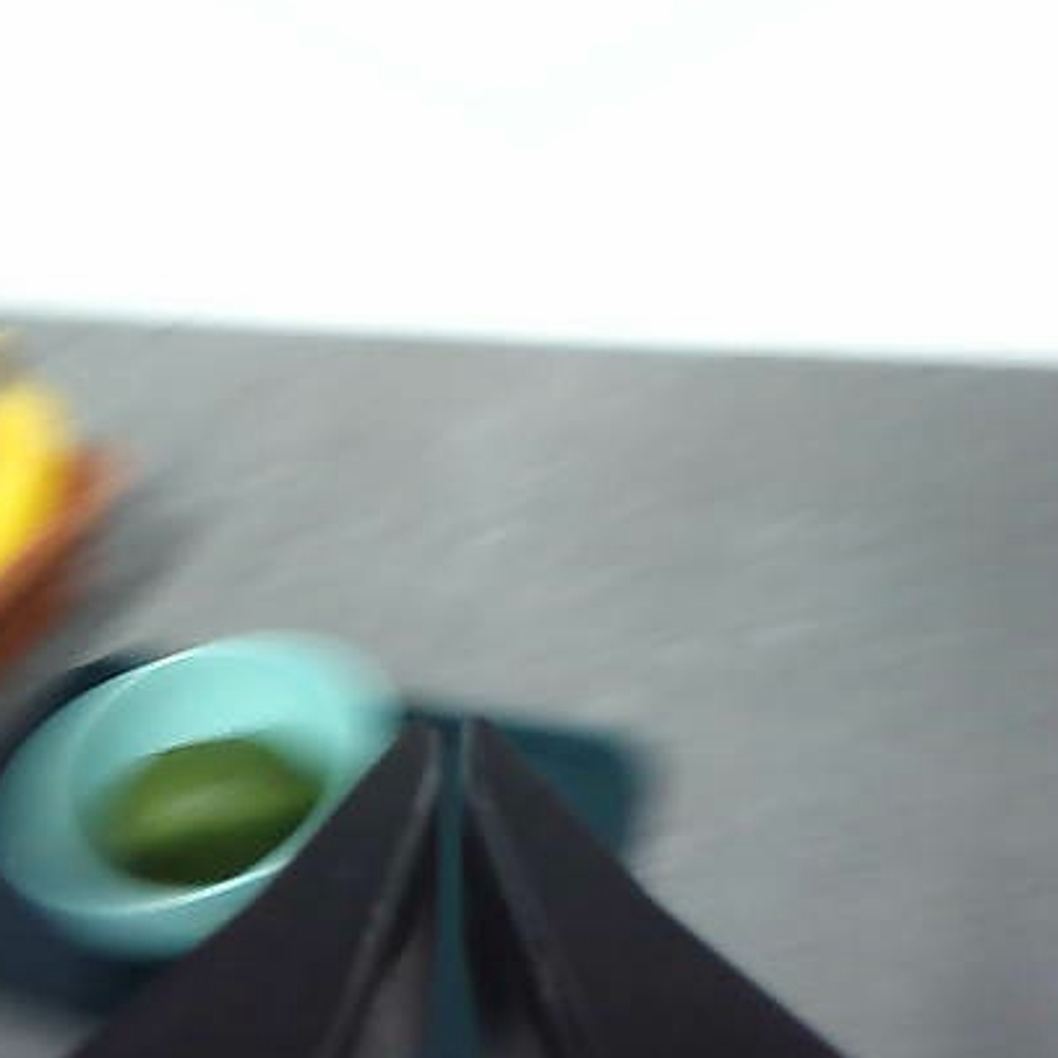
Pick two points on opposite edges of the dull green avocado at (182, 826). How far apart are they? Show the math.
Real size ≈ 6.5 cm
Endpoints: (120, 871), (282, 756)
Apparent size = sqrt((282 - 120)^2 + (871 - 756)^2) = 199 px
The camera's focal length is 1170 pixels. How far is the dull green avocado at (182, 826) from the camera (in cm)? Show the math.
Depth = focal length * real size / apparent size = 1170 * 6.5 / 199 = 38.2 cm
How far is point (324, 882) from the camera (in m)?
0.088
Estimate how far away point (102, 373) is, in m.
0.812
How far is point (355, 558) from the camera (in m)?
0.601
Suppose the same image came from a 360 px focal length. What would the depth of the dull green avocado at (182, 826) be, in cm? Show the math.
Depth = focal length * real size / apparent size = 360 * 6.5 / 199 = 11.8 cm
